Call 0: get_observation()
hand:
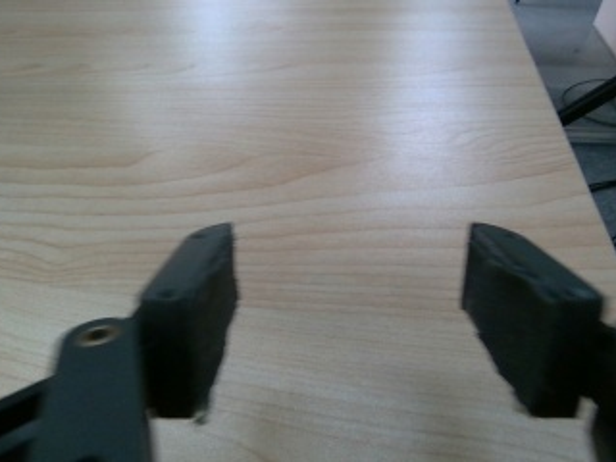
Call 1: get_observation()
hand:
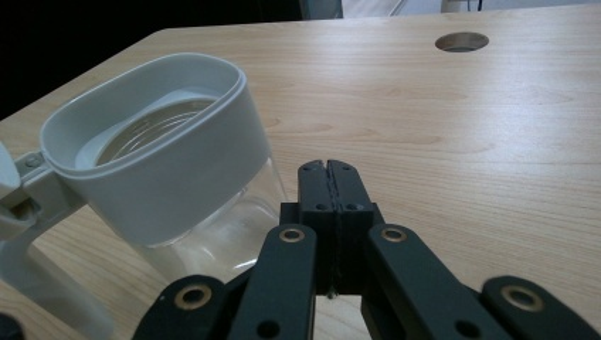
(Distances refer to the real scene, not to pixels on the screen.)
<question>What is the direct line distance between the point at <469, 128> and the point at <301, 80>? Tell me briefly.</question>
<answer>That's roughly 0.174 meters.</answer>
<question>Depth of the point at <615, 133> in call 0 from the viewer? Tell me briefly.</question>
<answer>It's roughly 1.204 meters from the lens.</answer>
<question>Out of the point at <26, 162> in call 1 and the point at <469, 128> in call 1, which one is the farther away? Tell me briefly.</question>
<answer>That's the point at <469, 128> in call 1.</answer>
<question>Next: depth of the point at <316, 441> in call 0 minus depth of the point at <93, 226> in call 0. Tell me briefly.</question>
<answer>Around -0.066 meters, I think.</answer>
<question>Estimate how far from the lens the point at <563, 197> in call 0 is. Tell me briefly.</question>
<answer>Looks like 0.168 meters.</answer>
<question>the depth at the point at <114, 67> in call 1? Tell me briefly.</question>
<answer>Its depth is about 0.490 meters.</answer>
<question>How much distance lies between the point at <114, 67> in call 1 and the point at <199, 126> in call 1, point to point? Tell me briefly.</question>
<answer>It comes to 0.497 meters.</answer>
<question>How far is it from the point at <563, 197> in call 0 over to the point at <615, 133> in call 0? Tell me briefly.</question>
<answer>Straight line: 1.337 meters.</answer>
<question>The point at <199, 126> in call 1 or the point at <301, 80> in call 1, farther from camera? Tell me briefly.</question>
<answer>It would be the point at <301, 80> in call 1.</answer>
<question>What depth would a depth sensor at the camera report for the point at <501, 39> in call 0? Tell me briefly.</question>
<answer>Estimated at 0.276 meters.</answer>
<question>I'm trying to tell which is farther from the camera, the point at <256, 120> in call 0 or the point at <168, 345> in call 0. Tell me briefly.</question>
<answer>It's the point at <256, 120> in call 0.</answer>
